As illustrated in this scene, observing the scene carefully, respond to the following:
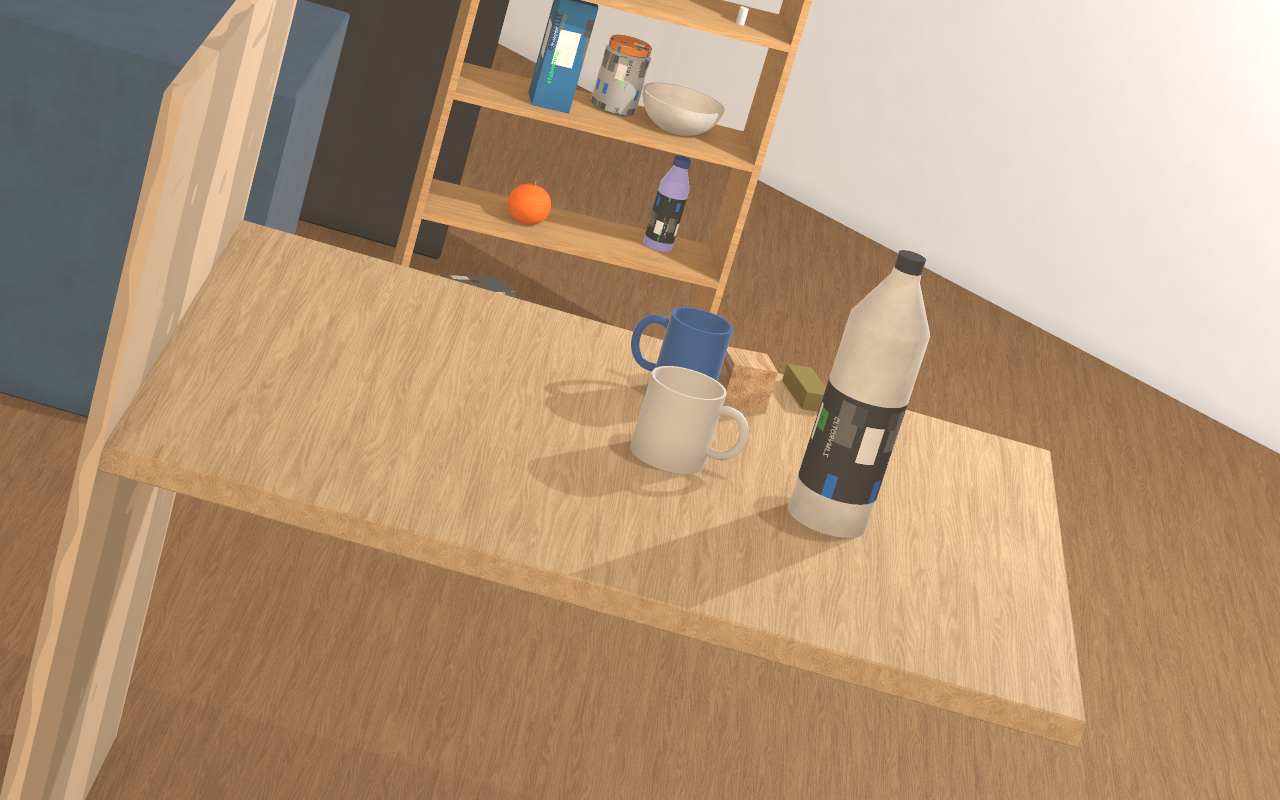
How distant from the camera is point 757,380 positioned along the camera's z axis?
3.768m

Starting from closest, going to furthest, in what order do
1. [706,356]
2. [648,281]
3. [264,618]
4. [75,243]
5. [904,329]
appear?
[904,329] < [706,356] < [264,618] < [75,243] < [648,281]

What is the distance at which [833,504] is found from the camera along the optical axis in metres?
3.494

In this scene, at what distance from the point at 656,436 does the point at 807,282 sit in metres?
3.102

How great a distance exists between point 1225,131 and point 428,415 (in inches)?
129.01

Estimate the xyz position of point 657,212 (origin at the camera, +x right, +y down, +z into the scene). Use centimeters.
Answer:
(3.1, -32.9, 576.9)

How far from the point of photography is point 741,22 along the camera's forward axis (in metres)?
5.595

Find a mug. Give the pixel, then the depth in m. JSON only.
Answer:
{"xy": [687, 341], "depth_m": 3.701}

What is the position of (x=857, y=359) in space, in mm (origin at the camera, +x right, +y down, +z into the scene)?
(228, -42, 3443)

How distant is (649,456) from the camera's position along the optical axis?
3.548 metres

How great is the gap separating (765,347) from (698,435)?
265.7 cm

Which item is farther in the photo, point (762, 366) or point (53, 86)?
point (53, 86)

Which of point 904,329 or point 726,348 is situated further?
point 726,348

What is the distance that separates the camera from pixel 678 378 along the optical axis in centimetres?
359.4

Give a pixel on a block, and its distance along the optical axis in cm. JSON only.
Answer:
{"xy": [804, 386], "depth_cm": 384.2}

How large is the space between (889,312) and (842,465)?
17.5 cm

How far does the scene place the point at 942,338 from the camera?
6521mm

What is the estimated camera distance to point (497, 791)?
431.2 centimetres

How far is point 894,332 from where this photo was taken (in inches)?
134.85
